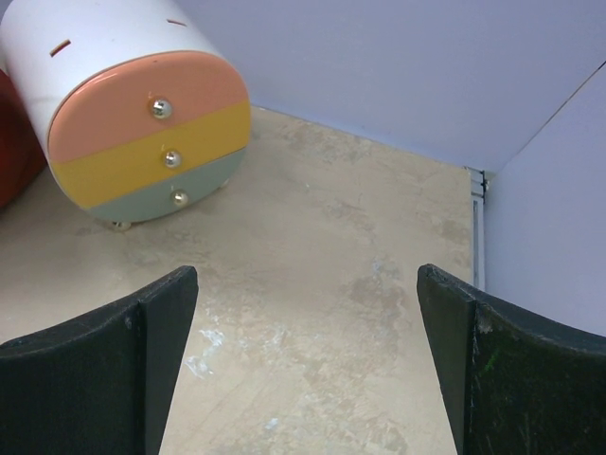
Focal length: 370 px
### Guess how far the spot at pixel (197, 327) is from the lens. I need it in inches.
18.6 inches

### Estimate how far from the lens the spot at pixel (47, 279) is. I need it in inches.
18.5 inches

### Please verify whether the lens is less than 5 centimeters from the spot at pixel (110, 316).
No

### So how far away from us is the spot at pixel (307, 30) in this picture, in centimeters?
57.3 centimeters

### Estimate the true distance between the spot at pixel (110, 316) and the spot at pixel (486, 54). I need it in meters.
0.618 meters

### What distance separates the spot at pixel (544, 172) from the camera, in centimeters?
56.9 centimeters

